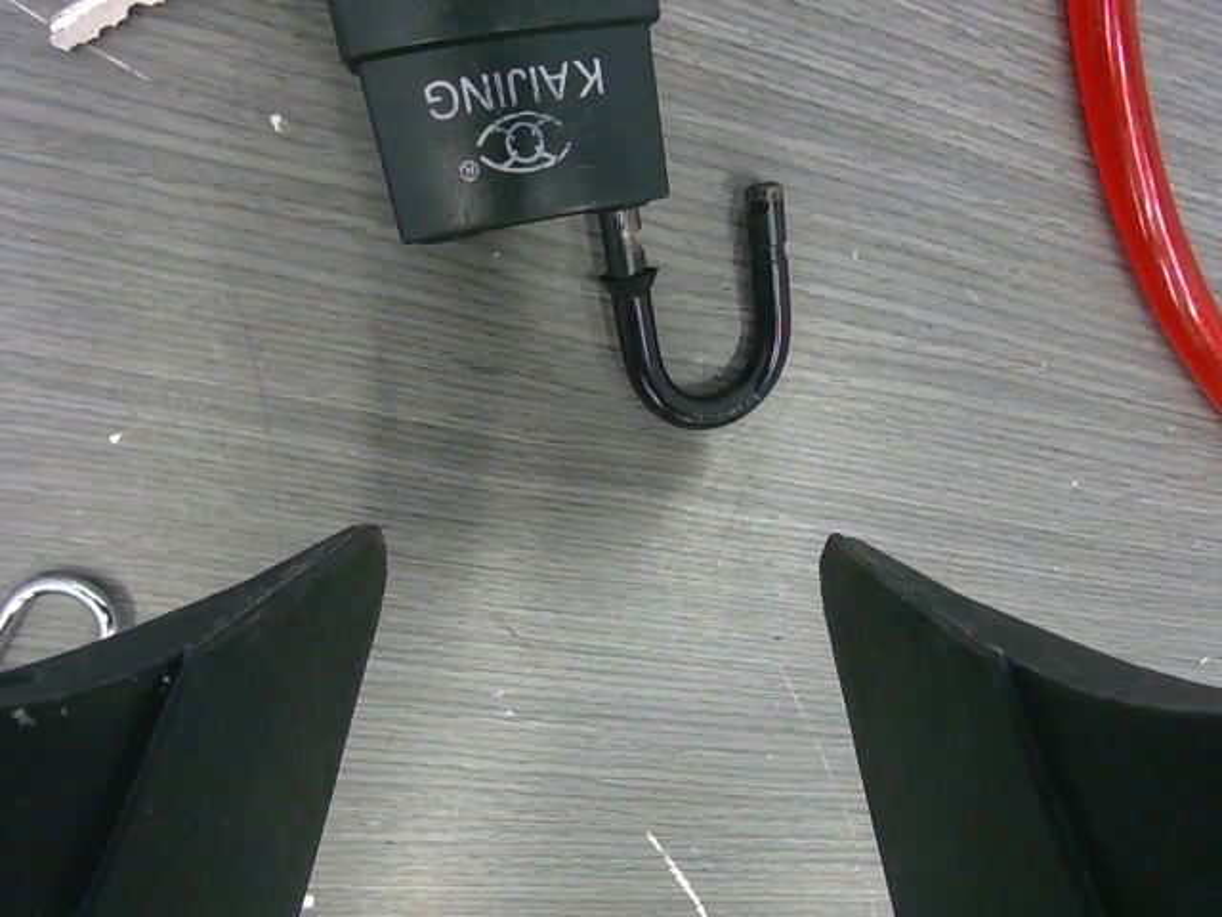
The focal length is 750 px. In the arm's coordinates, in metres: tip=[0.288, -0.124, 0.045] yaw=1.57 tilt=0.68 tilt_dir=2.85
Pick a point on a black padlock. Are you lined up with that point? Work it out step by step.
Black padlock: at (516, 115)
Spot straight below the gripper: (571, 502)
Error right in the picture ≈ -0.015 m
Error up in the picture ≈ 0.080 m
Picture right, in the arm's axes = (cos(yaw), sin(yaw)) = (cos(1.57), sin(1.57)) = (0.001, 1.000)
Picture up, in the arm's axes = (-sin(yaw), cos(yaw)) = (-1.000, 0.001)
Move = error right × picture right + error up × picture up = -0.015 × (0.001, 1.000) + 0.080 × (-1.000, 0.001) = (-0.080, -0.015) m
Goal = tip + move = (0.288, -0.124) + (-0.080, -0.015) = (0.208, -0.139) m
Length of the move = √((-0.080)² + (-0.015)²) = 0.081 m
Lined up (within 0.02 m)? 0.081 ≥ 0.02, so no
